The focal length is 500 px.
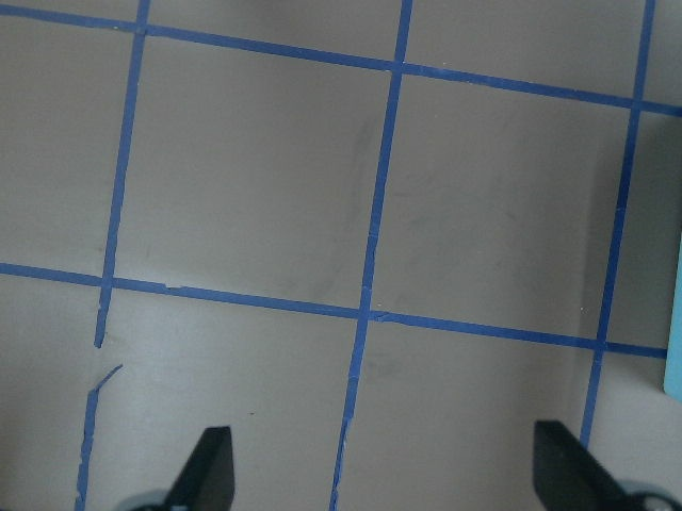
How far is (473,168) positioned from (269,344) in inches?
10.21

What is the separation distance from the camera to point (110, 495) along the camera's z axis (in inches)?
18.88

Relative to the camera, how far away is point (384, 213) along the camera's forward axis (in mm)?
475

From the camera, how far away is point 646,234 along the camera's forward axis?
19.14 inches

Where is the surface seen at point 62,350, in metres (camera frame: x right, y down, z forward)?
(-0.267, 0.091, 0.470)

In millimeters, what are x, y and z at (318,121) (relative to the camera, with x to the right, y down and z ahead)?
(-24, -126, 468)

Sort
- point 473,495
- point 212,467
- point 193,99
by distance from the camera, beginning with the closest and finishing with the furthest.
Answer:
point 212,467, point 193,99, point 473,495

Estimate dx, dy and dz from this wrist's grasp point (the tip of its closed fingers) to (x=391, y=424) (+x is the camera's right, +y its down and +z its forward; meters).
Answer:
(0.036, 0.108, 0.326)

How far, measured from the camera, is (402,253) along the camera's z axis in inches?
18.81

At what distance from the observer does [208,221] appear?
1.540ft

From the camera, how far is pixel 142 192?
0.47 meters

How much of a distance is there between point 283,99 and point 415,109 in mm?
124

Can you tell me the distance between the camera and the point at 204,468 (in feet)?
0.39

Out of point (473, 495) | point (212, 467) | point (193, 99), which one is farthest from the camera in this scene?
point (473, 495)

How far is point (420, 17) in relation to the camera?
467mm

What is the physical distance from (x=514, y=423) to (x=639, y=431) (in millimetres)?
130

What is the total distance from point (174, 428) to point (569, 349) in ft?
1.29

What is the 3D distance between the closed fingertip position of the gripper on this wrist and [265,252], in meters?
0.33

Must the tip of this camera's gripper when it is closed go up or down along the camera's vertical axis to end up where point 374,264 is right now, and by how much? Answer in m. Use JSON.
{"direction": "up", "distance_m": 0.049}

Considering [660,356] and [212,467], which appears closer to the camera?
[212,467]

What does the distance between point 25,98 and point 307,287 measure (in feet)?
1.04

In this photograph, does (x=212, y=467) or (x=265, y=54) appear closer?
(x=212, y=467)

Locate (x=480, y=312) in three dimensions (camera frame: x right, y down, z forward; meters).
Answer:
(0.133, 0.056, 0.484)

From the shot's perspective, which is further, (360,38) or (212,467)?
(360,38)

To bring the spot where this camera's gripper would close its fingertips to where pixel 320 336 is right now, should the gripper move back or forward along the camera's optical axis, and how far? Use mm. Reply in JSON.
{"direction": "forward", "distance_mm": 319}

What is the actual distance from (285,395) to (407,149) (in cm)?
26.5

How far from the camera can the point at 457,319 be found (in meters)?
0.48
